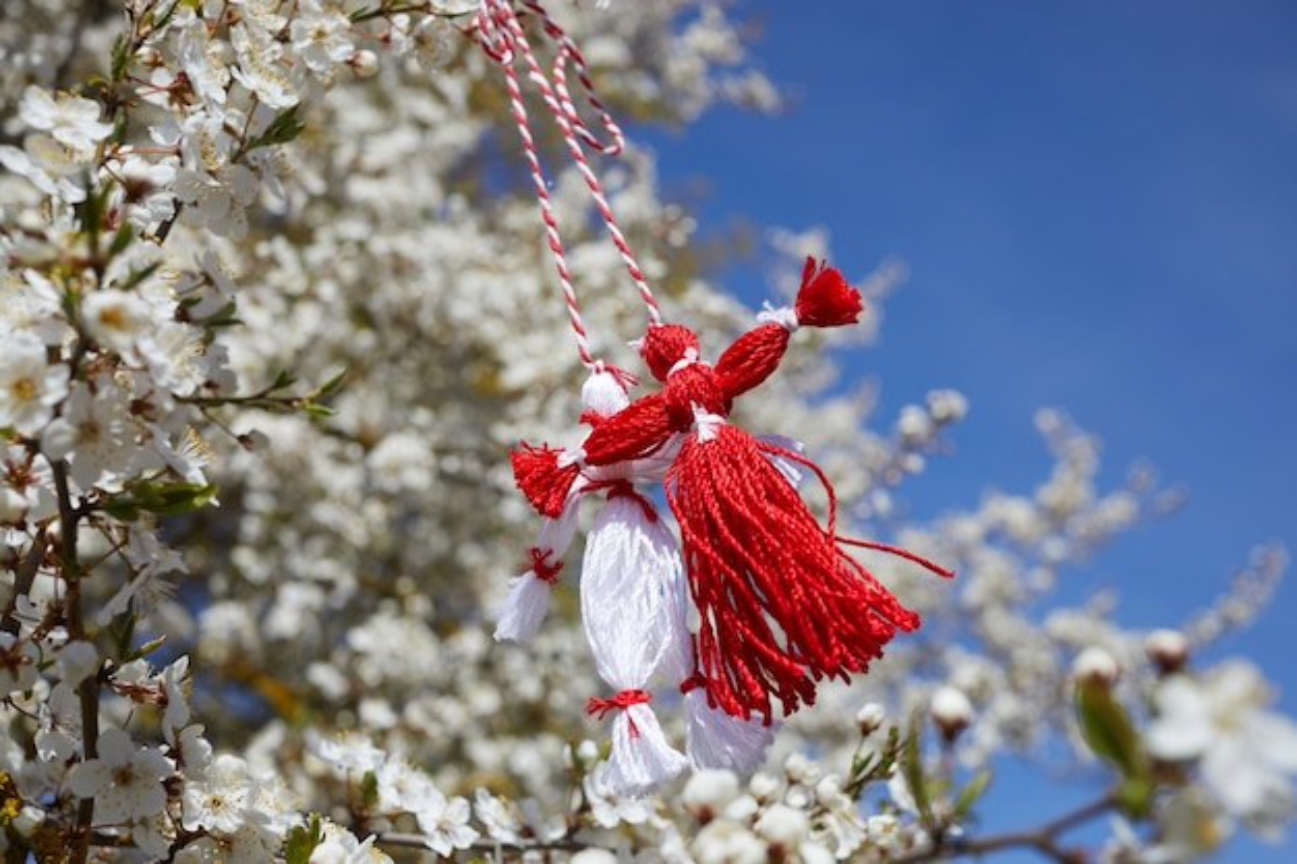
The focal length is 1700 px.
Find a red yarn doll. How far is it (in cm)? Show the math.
Pixel: (742, 516)
Edge pixels: (672, 326), (813, 699)
Size in pixels = √((813 − 672)² + (699 − 326)²) = 399 px
Actual size ≈ 9.0 cm
Distance from the camera = focal length × actual size ÷ size in pixels = 1700 × 9.0 ÷ 399 = 38.3 cm
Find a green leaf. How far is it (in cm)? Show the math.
Pixel: (1115, 742)
Edge pixels: (1084, 680), (1146, 811)
Size in pixels = √((1146 − 1084)² + (811 − 680)²) = 145 px
Actual size ≈ 2.3 cm
Distance from the camera = focal length × actual size ÷ size in pixels = 1700 × 2.3 ÷ 145 = 27.0 cm
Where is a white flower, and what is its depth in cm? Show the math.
Pixel: (92, 432)
Edge pixels: (85, 487), (98, 376)
Size in pixels = √((98 − 85)² + (487 − 376)²) = 112 px
Actual size ≈ 2.3 cm
Distance from the camera = focal length × actual size ÷ size in pixels = 1700 × 2.3 ÷ 112 = 34.9 cm
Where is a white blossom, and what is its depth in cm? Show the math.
Pixel: (123, 780)
Edge pixels: (73, 767), (166, 794)
Size in pixels = √((166 − 73)² + (794 − 767)²) = 97 px
Actual size ≈ 2.1 cm
Distance from the camera = focal length × actual size ÷ size in pixels = 1700 × 2.1 ÷ 97 = 36.8 cm
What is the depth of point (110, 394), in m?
0.341
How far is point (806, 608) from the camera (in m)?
0.371
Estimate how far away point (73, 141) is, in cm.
37.5
